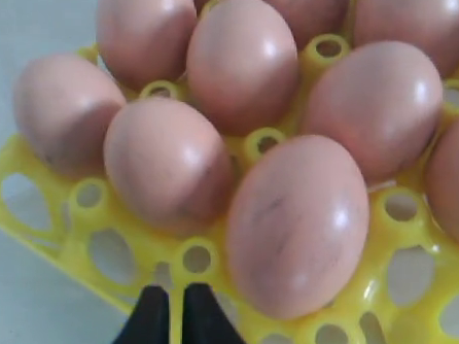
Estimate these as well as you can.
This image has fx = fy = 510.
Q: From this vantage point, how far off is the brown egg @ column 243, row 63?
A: 6.9 in.
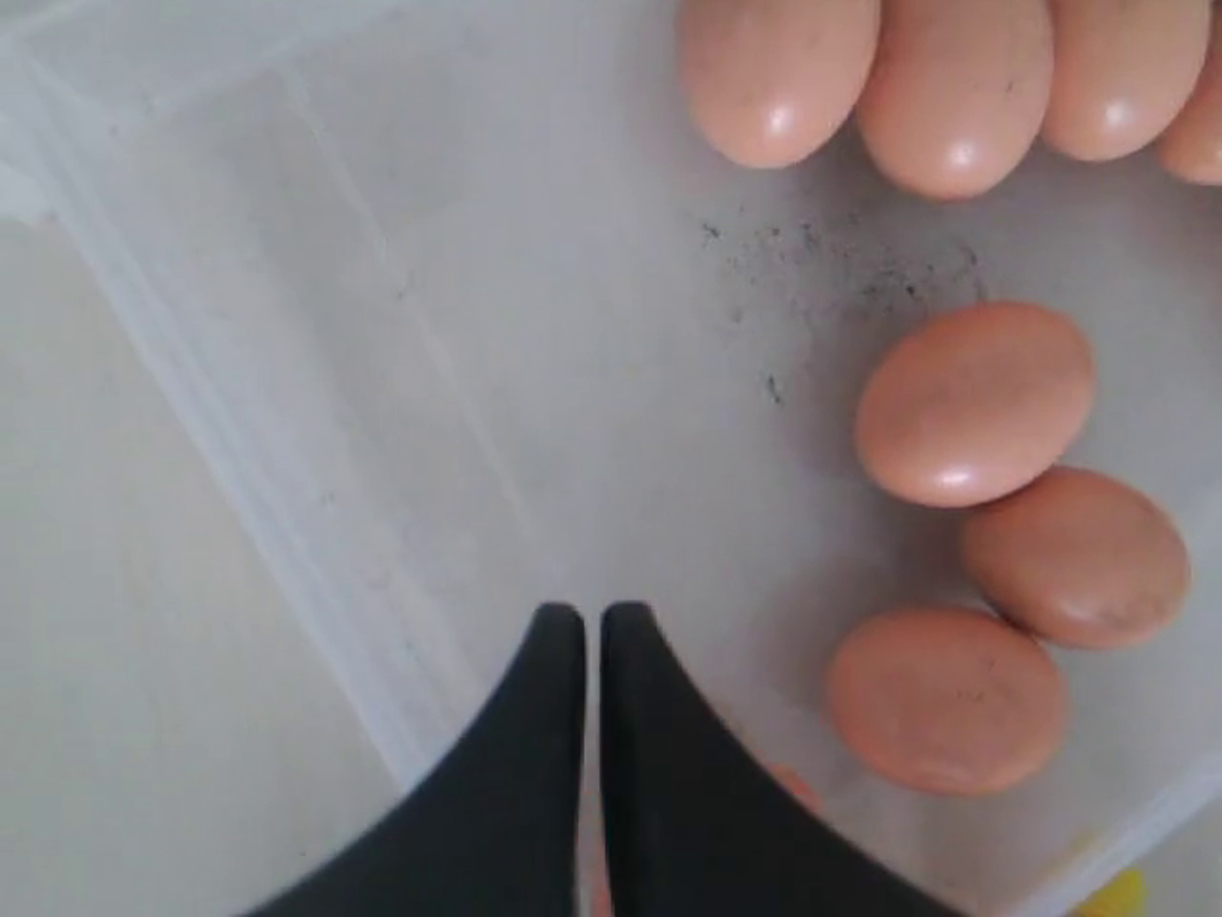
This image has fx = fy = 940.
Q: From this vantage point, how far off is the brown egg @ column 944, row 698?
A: 8.2 in.
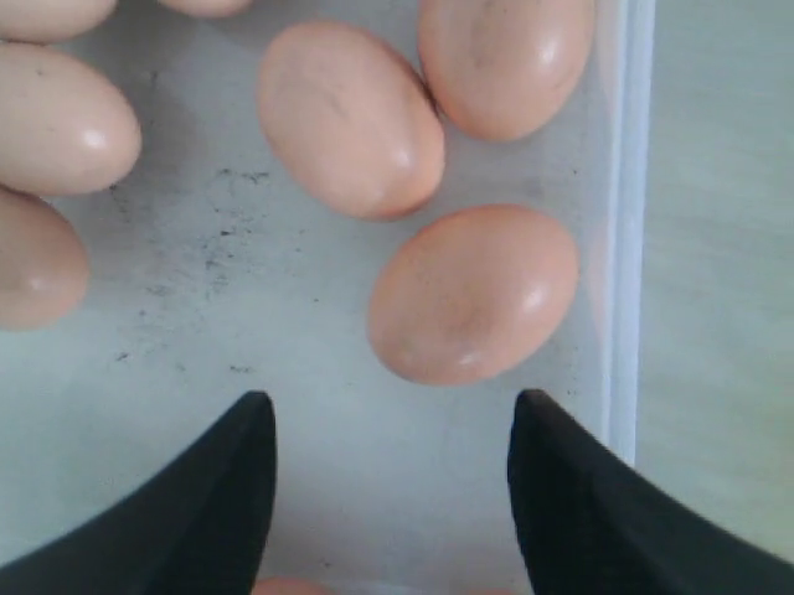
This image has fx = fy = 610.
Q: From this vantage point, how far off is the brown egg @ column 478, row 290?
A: 5.5 in.
